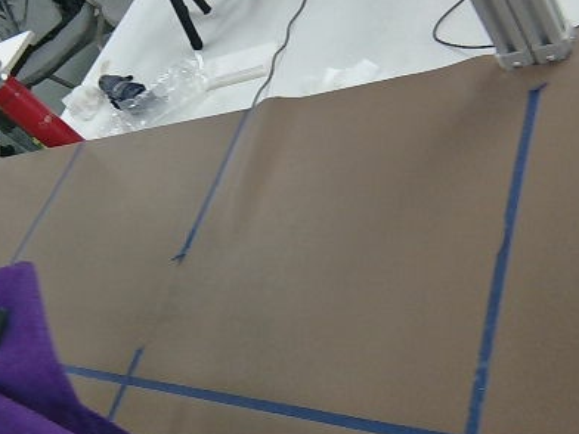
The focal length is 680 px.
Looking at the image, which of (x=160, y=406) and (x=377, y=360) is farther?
(x=160, y=406)

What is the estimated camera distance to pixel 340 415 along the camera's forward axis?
0.59 meters

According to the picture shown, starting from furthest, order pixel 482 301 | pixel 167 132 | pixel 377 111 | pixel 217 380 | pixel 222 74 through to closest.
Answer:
pixel 222 74 → pixel 167 132 → pixel 377 111 → pixel 217 380 → pixel 482 301

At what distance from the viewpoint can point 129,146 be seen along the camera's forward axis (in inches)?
42.64

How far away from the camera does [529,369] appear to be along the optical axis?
524 millimetres

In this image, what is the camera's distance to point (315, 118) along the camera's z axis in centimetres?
84.6

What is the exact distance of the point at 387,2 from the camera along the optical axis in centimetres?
108.7

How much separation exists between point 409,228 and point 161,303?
31.8 cm

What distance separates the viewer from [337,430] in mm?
585

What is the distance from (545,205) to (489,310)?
0.10 m

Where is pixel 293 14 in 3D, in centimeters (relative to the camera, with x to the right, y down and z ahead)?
(0.7, -37.2, 123.6)

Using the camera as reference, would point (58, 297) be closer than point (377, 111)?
No

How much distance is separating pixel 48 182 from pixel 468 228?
81.7 centimetres

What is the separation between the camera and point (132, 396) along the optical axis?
749 mm

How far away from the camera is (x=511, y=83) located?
2.275 feet

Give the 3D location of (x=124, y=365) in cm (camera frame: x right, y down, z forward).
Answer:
(-19.0, 17.1, 78.6)

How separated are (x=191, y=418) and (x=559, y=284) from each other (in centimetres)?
36.6

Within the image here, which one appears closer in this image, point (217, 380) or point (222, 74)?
point (217, 380)

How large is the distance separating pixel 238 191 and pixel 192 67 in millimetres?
537

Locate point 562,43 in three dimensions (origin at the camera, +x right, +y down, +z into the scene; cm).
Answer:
(25.5, -16.3, 65.2)

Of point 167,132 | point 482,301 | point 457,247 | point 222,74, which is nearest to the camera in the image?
point 482,301

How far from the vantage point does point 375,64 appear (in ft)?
3.29

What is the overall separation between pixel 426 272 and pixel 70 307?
51.7cm
